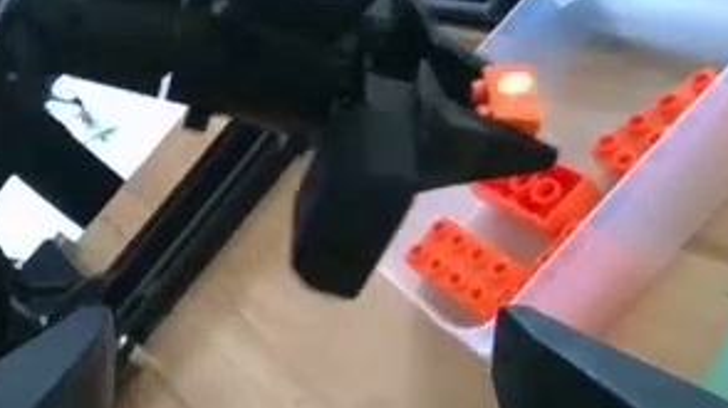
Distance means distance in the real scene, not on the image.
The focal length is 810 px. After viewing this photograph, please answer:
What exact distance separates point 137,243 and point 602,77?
341 millimetres

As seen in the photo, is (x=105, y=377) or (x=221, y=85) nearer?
(x=105, y=377)

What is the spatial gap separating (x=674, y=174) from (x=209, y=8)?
0.21 metres

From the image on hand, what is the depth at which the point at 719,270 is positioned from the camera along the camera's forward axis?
369mm

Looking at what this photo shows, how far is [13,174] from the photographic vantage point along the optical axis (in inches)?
34.22

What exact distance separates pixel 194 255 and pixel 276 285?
0.08m

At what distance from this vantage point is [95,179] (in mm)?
893

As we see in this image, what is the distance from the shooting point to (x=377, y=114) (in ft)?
0.91

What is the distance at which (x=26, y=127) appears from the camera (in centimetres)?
85.3

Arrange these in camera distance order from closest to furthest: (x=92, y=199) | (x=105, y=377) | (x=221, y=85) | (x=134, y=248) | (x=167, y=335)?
(x=105, y=377)
(x=221, y=85)
(x=167, y=335)
(x=134, y=248)
(x=92, y=199)

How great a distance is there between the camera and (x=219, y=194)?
0.58 metres

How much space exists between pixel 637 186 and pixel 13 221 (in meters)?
0.73

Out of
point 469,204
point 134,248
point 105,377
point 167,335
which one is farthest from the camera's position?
point 134,248

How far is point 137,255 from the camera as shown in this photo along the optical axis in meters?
0.58

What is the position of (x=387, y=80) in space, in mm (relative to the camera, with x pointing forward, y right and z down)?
(287, 7, -43)

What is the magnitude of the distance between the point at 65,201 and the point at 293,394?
1.752 ft

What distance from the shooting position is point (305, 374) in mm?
455

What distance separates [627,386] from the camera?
0.280ft

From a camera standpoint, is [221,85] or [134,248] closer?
[221,85]

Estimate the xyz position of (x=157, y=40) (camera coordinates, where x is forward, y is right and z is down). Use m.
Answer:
(0.275, -0.073, -0.058)

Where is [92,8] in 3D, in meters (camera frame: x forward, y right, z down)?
(0.275, -0.097, -0.070)

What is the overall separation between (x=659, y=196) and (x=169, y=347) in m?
0.32

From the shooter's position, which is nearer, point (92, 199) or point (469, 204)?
point (469, 204)
